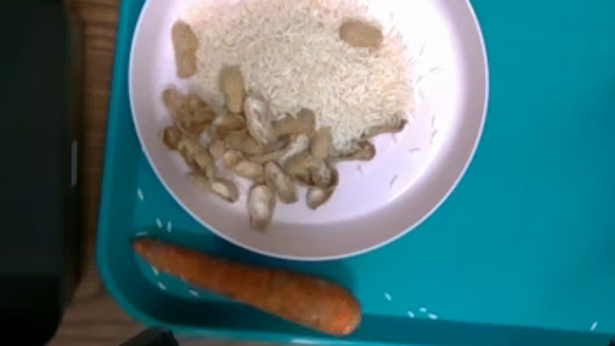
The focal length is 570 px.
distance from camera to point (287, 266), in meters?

approximately 0.331m

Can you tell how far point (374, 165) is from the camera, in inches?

approximately 12.6in

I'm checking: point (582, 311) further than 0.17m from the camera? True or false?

true

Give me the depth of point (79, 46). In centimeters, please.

approximately 31.0cm

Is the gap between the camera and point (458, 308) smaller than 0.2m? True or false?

false

